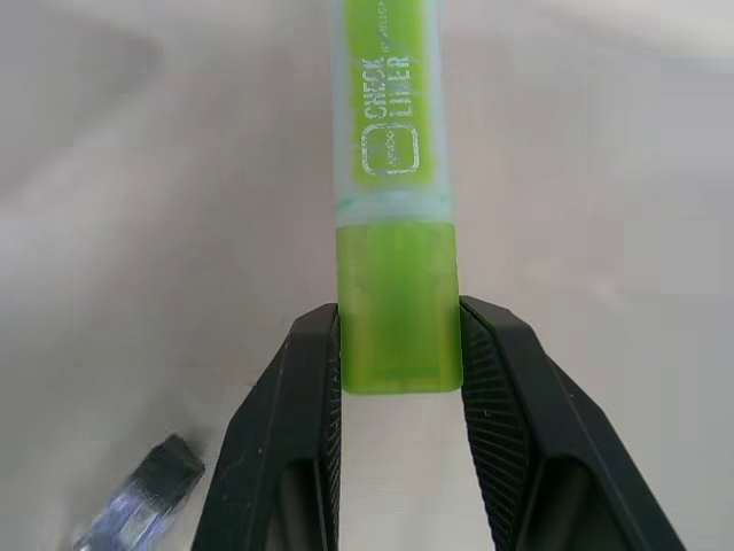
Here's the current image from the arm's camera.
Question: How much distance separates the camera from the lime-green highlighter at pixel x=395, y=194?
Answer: 8.7 centimetres

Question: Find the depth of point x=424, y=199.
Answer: 8.7 centimetres

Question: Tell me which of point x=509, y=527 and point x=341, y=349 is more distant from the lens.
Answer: Point x=341, y=349

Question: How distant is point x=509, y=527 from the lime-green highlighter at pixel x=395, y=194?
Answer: 5.9 centimetres

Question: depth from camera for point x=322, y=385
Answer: 6.6 centimetres

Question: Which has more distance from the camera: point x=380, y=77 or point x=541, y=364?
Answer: Point x=380, y=77

